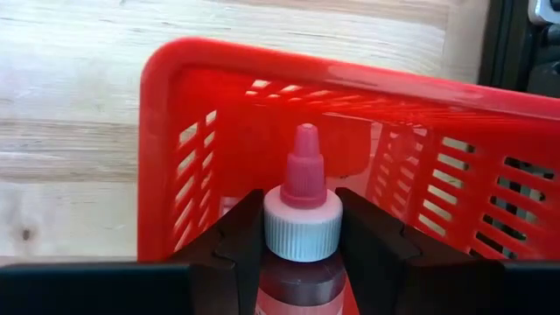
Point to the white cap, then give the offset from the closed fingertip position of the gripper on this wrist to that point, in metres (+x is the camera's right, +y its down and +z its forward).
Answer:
[301, 229], offset (-0.004, 0.003, -0.027)

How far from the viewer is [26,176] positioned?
0.12 m

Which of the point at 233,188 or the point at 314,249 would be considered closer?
the point at 314,249

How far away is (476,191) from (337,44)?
0.09 m

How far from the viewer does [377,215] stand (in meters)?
0.08

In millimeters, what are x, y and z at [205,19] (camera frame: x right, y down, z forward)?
(-32, -59, 123)

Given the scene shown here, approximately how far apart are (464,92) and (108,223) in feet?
0.47

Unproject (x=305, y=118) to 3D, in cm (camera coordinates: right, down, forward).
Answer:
(1.2, -1.7, 12.8)

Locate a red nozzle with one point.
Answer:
[304,166]

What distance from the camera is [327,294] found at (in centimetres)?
8.6

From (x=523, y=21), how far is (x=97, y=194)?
0.666 ft

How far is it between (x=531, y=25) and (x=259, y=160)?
0.13m

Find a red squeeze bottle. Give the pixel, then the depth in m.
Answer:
[301, 280], 0.084 m

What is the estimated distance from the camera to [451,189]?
0.395 ft

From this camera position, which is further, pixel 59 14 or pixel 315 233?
pixel 59 14

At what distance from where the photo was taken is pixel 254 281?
8.0cm

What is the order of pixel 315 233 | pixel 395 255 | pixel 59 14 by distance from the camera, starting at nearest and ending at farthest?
pixel 395 255 → pixel 315 233 → pixel 59 14

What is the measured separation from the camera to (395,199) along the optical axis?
0.14 metres

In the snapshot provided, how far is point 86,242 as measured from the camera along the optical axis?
0.12 m

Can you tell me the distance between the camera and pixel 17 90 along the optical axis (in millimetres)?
113

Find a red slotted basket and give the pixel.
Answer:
(367,114)
